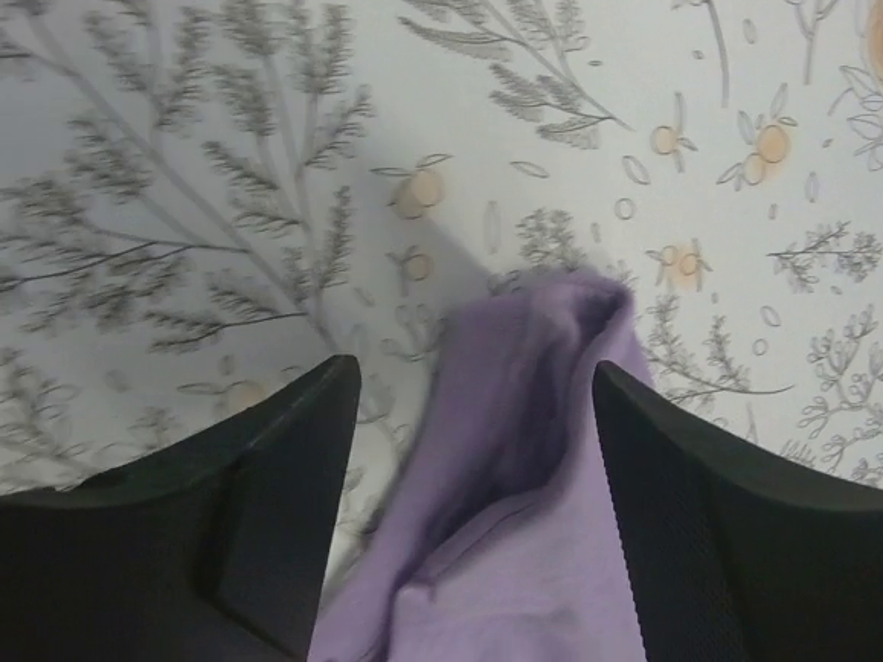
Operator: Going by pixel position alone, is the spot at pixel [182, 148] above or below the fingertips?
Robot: above
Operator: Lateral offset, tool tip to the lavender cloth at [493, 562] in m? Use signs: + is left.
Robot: -0.007
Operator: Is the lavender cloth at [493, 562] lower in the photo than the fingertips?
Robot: yes
